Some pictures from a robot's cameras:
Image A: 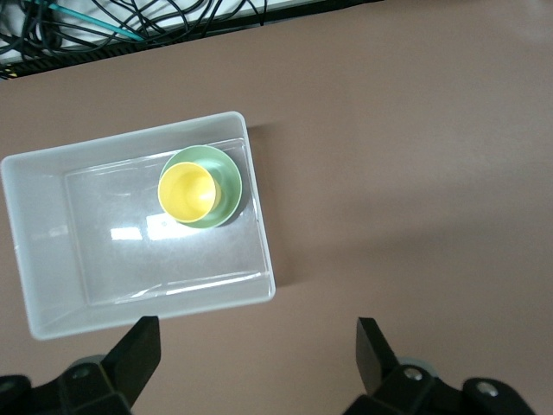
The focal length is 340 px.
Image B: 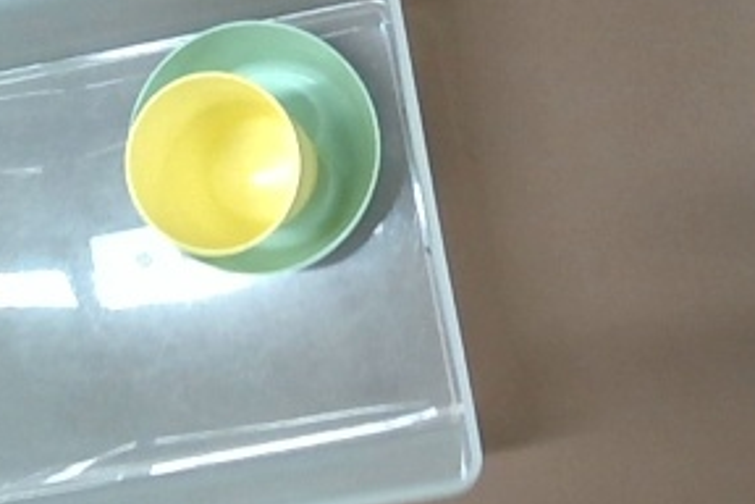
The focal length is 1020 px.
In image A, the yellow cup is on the left.
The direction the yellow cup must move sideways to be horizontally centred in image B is right.
